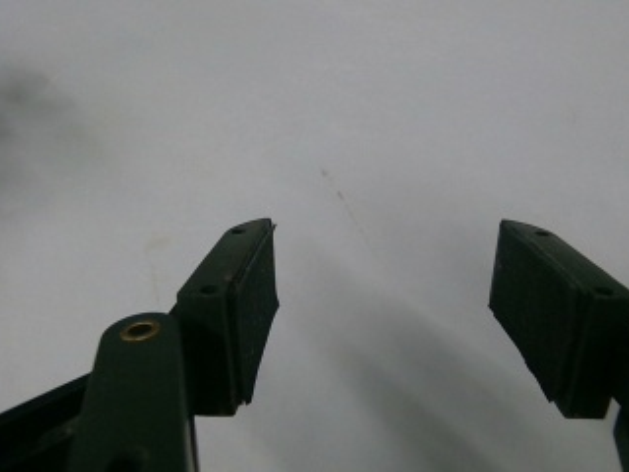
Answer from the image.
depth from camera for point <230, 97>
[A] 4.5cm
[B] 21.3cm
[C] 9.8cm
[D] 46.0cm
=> [B] 21.3cm
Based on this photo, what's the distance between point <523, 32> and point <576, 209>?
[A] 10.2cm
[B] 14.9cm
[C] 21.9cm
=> [A] 10.2cm
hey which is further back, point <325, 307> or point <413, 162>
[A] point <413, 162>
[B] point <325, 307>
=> [A] point <413, 162>
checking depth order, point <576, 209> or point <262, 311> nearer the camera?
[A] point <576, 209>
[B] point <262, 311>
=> [B] point <262, 311>
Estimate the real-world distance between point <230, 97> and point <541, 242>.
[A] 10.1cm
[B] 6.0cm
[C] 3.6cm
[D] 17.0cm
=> [D] 17.0cm
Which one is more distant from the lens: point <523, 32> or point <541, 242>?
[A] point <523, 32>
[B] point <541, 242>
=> [A] point <523, 32>
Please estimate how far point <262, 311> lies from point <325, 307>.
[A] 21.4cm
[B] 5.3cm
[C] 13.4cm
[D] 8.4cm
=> [B] 5.3cm
